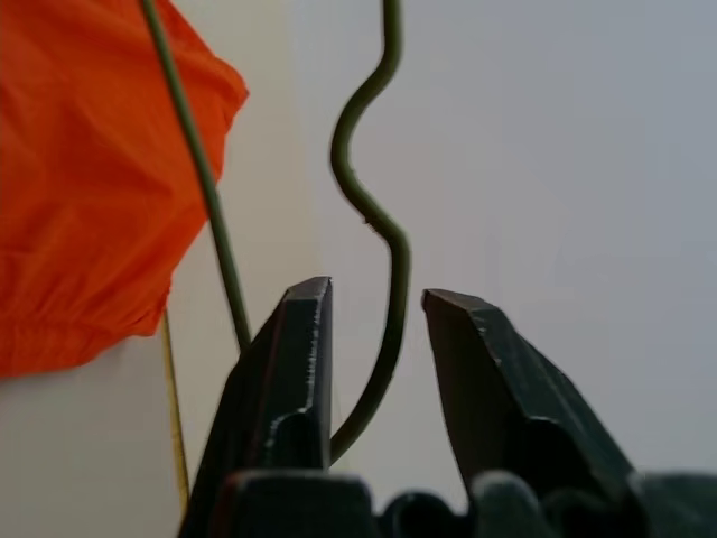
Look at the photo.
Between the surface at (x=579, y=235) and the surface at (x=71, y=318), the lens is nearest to the surface at (x=71, y=318).
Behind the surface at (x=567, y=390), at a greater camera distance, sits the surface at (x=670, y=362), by 46 centimetres.
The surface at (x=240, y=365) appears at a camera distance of 7 centimetres.
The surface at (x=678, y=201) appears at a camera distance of 55 centimetres.
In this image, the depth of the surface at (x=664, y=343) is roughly 53 centimetres.
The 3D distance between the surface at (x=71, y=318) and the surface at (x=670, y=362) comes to 61 centimetres.
